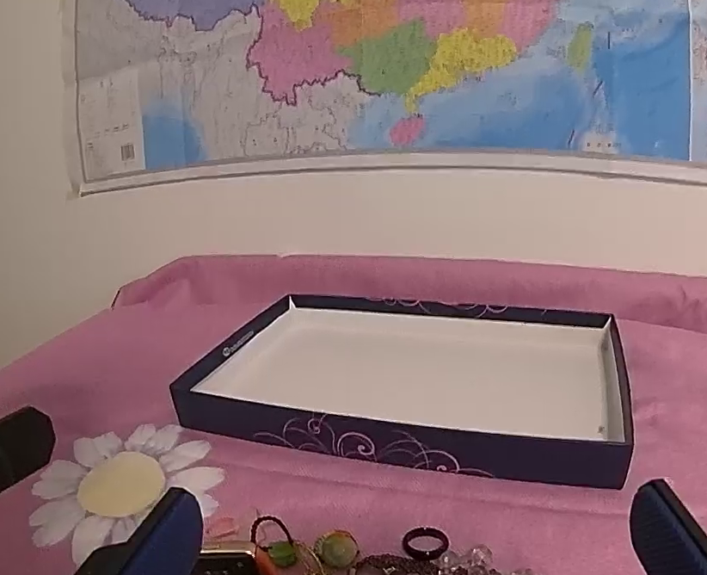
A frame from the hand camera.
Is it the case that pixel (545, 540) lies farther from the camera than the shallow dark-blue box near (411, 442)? no
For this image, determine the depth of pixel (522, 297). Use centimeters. approximately 49.5cm
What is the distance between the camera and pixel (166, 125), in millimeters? approximately 625mm
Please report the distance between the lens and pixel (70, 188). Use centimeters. approximately 72.8cm
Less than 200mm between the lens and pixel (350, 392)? no
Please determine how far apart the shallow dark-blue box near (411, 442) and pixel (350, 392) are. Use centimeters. approximately 10.2cm
